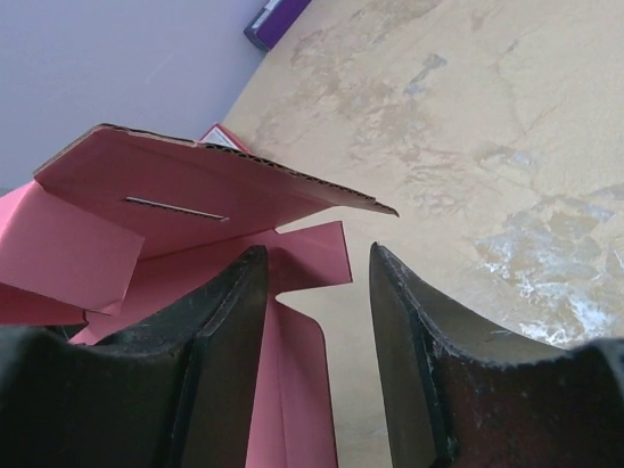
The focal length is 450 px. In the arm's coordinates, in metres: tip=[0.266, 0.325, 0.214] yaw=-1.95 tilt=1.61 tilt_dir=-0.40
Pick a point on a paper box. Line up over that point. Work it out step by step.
Paper box: at (134, 216)
Where the gripper would land: (315, 255)
Gap right in the image ≈ -0.015 m
Gap up in the image ≈ -0.014 m (measured in the arm's xy plane; from this camera angle, the point appears above the landing spot)
Image right, in the arm's axes = (cos(yaw), sin(yaw)) = (cos(-1.95), sin(-1.95)) = (-0.370, -0.929)
Image up, in the arm's axes = (-sin(yaw), cos(yaw)) = (0.929, -0.370)
Move = gap right * image right + gap up * image up = -0.015 * (-0.370, -0.929) + (-0.014) * (0.929, -0.370) = (-0.007, 0.019) m
Goal = tip + move = (0.266, 0.325) + (-0.007, 0.019) = (0.259, 0.344) m
Length of the move = sqrt((-0.007)^2 + 0.019^2) = 0.02025 m
Lined up before moving (within 0.02 m)? 0.02025 >= 0.02, so no
